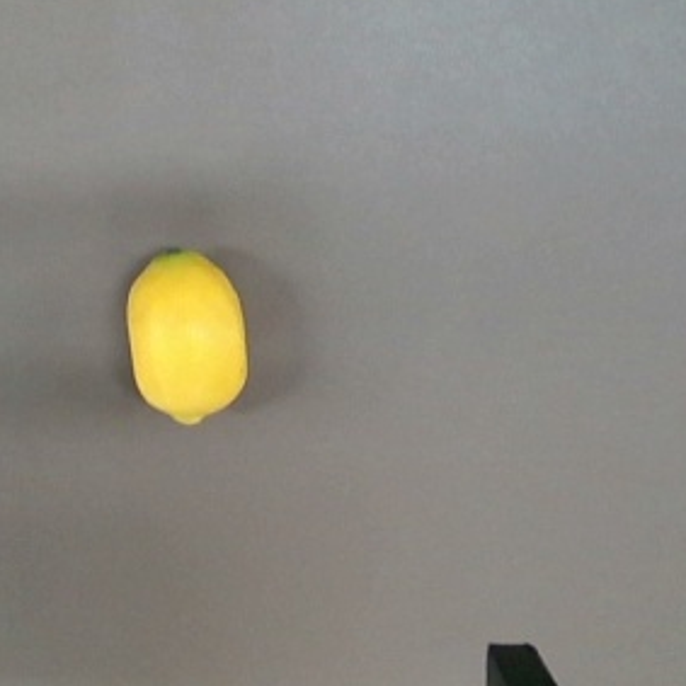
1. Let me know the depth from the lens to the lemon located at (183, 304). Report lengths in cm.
The camera is 47.1cm from the lemon located at (183, 304).
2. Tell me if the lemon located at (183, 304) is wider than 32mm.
Yes
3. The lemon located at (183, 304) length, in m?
0.090m or so.
